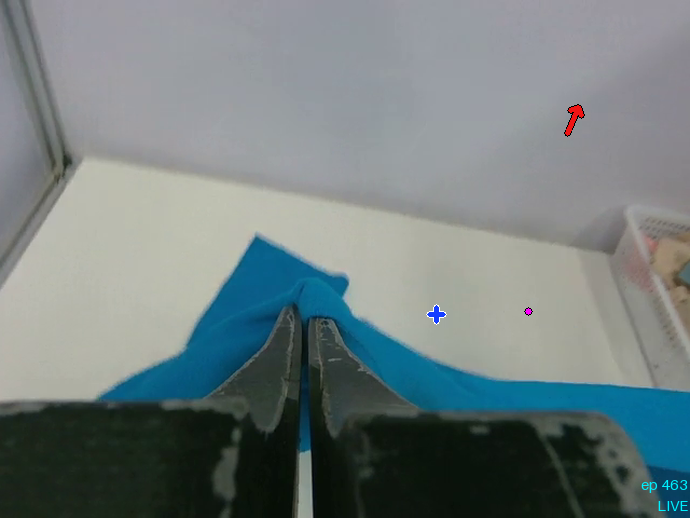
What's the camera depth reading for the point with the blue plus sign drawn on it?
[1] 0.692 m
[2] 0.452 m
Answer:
[1]
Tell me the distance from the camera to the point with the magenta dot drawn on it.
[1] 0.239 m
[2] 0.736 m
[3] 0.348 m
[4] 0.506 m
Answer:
[2]
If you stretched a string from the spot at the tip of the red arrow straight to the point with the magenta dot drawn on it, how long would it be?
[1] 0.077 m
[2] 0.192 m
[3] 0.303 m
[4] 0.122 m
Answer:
[3]
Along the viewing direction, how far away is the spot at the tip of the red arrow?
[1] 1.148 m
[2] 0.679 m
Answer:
[2]
